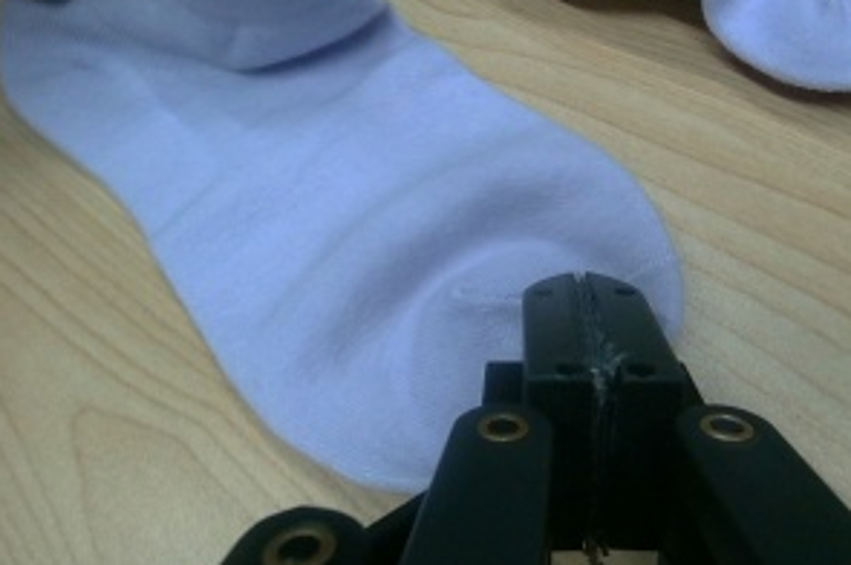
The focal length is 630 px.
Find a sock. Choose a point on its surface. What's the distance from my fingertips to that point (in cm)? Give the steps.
Where the fingertips would meet: pixel (565, 338), depth ≈ 11.2 cm
Sock: pixel (356, 197), depth ≈ 12.0 cm
Forward = object depth − fingertip depth = 12.0 − 11.2 = 0.8 cm
Right of the fingertips ≈ -3.9 cm
Down from the fingertips ≈ -2.7 cm
Straight-line distance = √(forward² + right² + down²) = √(0.8² + (-3.9)² + (-2.7)²) = 4.8 cm
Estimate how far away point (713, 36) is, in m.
0.152
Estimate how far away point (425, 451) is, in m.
0.091
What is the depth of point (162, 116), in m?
0.155
